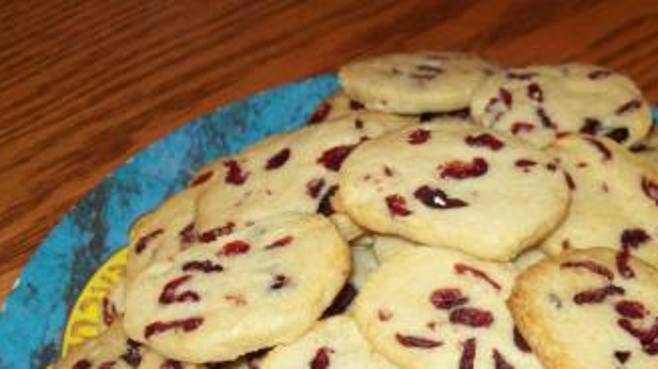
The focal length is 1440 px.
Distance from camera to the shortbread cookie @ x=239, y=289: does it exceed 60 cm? No.
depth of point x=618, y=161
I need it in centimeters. Its depth is about 43.8 cm.
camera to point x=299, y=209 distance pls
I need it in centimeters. Roughly 42.7 cm from the viewpoint.
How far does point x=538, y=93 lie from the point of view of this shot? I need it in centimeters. 46.3 cm or so.
